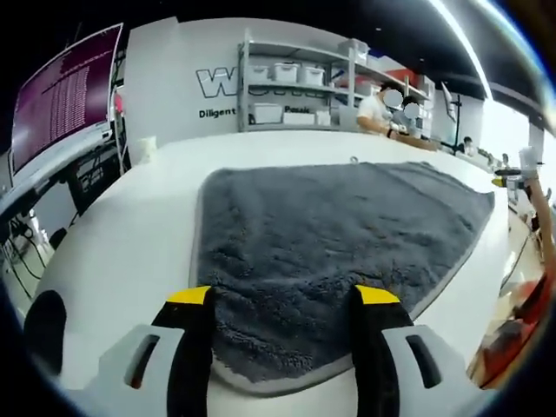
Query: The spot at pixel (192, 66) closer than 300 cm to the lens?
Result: yes
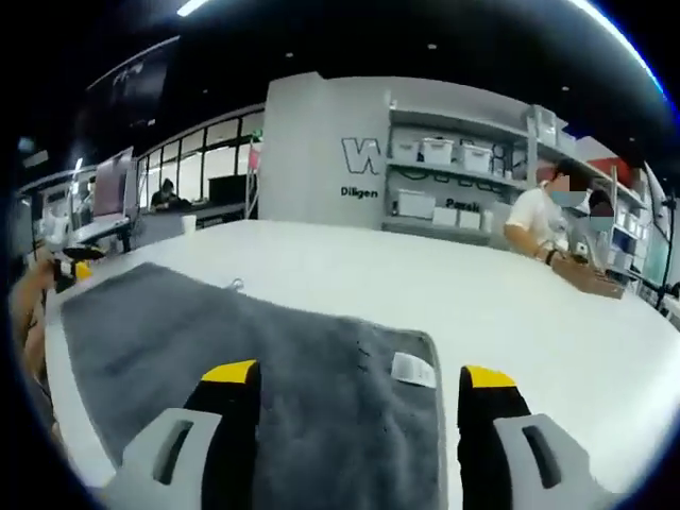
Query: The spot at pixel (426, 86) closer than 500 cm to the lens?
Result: yes
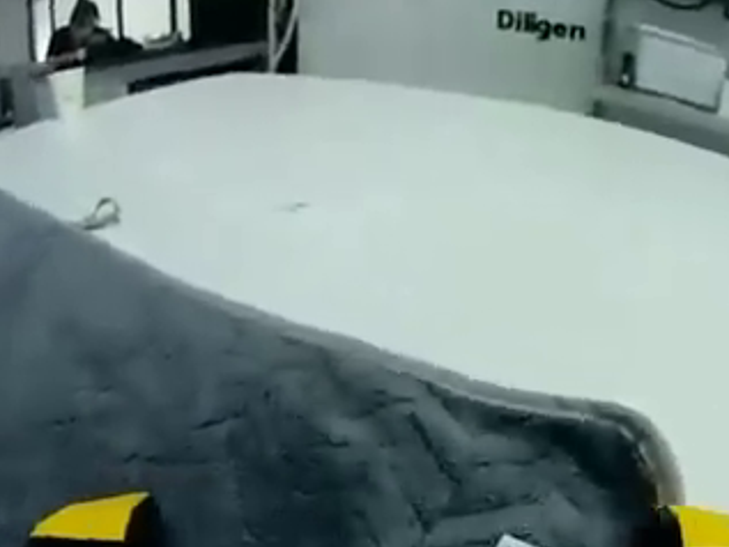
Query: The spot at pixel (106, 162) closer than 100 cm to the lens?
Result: yes
